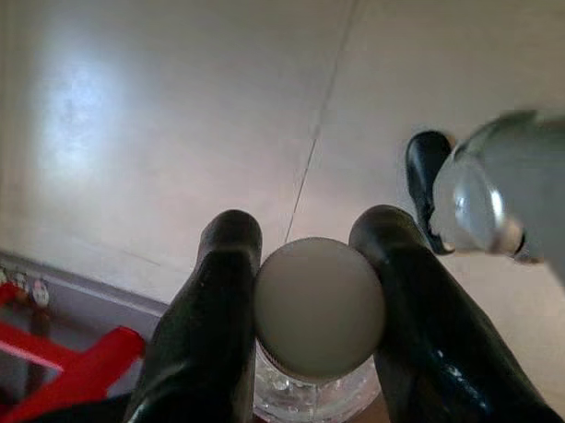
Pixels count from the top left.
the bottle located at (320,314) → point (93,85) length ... 0.713 metres
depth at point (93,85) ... 0.653 metres
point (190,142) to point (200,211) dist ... 0.122 metres
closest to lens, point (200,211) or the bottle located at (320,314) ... The bottle located at (320,314)
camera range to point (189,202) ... 0.672 metres
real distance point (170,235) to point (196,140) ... 0.188 metres
